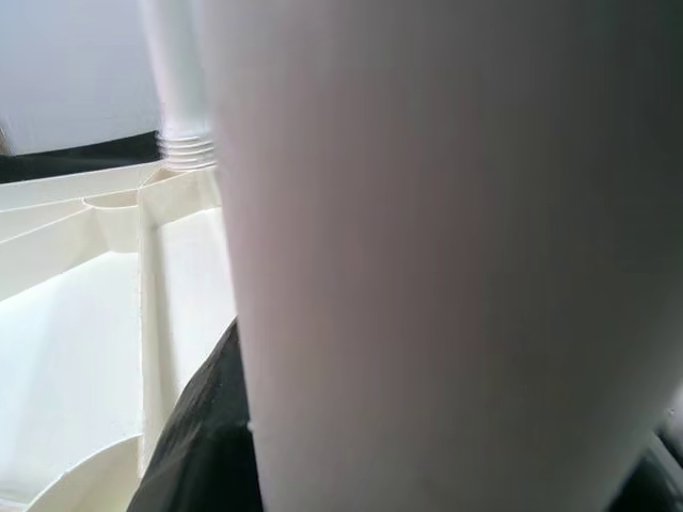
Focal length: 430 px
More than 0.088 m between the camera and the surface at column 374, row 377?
No
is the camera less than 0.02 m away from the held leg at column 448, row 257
No
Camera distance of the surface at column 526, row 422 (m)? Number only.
0.062
